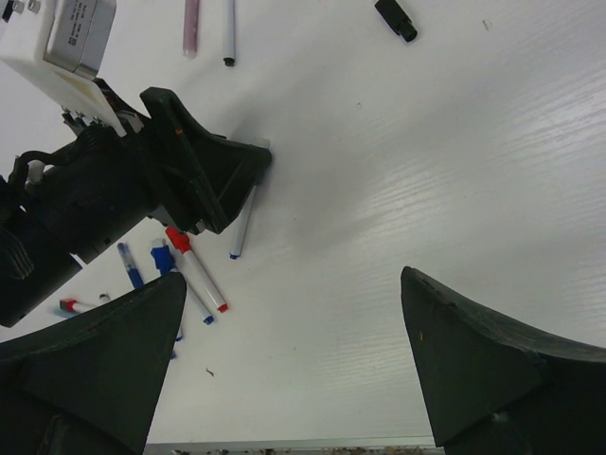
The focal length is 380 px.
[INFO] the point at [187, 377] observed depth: 39.7 cm.
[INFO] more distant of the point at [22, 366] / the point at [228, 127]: The point at [228, 127].
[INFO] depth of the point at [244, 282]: 34.3 cm.
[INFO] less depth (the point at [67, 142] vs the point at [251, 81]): The point at [251, 81].
